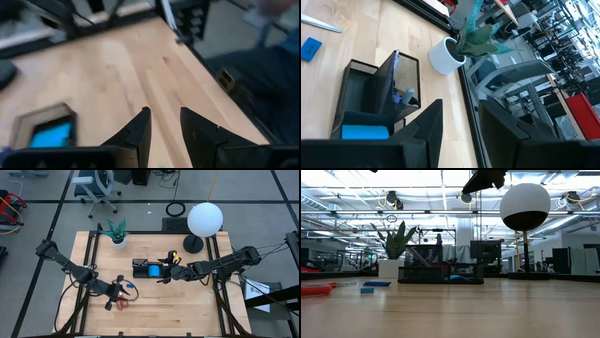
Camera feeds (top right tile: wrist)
Prompt: Looking at the image, how far left or right of the fingertips is the tiny blue block at pixel (309, 48) (cm)?
Response: From here, 23.8cm to the left.

Prompt: up or down, end-effector frame, gripper line to the tiny blue block at pixel (309, 48), how far
Answer in cm.
Response: A correction of 0.5cm up.

Prompt: In gripper-forward terms, how far away is the tiny blue block at pixel (309, 48) from the tips (cm)?
Response: The tiny blue block at pixel (309, 48) is 17.7cm ahead.

